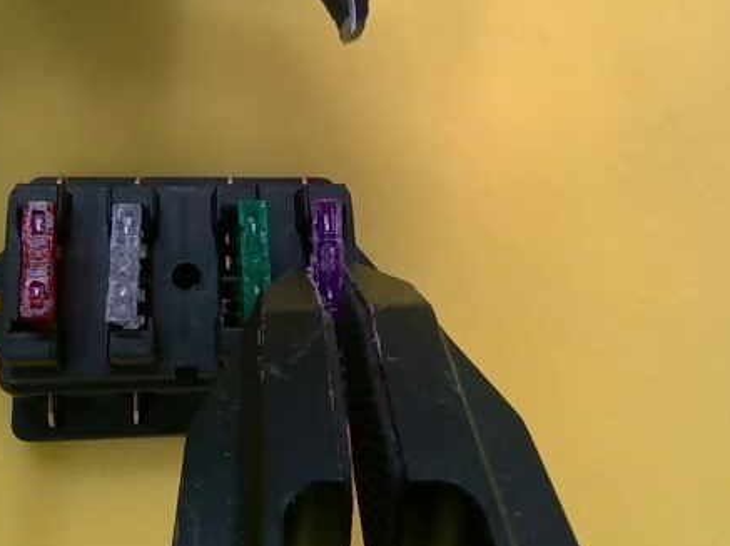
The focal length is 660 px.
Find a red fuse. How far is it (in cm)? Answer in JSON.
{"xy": [39, 212], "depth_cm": 11.3}
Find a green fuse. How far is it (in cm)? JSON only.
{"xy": [254, 252], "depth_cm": 11.3}
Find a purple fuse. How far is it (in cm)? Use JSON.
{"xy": [328, 216], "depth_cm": 11.4}
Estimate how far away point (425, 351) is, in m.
0.073
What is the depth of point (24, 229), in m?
0.113
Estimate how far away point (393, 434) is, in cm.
6.4
